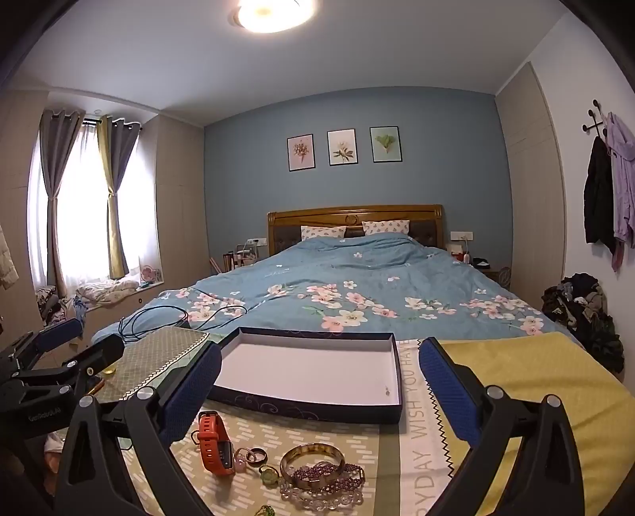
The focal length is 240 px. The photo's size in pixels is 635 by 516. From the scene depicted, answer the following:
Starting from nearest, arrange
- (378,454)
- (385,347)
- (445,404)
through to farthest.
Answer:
(445,404) < (378,454) < (385,347)

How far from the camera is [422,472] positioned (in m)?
0.159

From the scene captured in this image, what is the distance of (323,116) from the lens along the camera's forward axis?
7.417 ft

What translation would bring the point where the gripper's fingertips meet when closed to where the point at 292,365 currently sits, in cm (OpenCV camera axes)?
(-4.5, 11.3, 25.0)

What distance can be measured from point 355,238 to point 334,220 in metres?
0.368

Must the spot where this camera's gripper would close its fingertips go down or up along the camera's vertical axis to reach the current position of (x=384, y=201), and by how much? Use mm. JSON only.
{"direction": "up", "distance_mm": 777}

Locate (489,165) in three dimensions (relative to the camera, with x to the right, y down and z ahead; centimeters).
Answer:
(180.1, -114.9, 190.9)

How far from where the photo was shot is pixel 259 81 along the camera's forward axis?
1.814m

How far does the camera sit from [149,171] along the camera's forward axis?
200.2 centimetres

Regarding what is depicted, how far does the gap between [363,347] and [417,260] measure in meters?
1.440

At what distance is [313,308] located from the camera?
752 millimetres

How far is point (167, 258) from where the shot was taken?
89.88 inches

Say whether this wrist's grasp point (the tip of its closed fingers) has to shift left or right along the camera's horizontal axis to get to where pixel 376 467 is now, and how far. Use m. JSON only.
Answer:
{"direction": "right", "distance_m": 0.055}

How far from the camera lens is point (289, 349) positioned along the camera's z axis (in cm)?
43.0

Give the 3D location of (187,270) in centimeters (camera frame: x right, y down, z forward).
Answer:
(-155.0, -4.6, 259.4)

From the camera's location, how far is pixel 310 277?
111.7cm

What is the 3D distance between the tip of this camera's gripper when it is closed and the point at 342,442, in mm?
172

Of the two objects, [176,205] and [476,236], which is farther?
[176,205]

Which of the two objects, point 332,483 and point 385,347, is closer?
point 332,483

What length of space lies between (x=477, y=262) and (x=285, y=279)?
6.590 ft

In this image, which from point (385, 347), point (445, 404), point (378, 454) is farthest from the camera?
point (385, 347)

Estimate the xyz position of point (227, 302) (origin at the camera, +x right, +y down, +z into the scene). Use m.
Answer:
(-0.418, 0.127, 1.059)

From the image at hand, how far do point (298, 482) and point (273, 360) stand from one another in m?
0.248

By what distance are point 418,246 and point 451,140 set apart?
1277 millimetres

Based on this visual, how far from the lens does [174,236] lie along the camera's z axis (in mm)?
2371

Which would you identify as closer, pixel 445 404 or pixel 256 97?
pixel 445 404

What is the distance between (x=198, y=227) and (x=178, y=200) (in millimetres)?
465
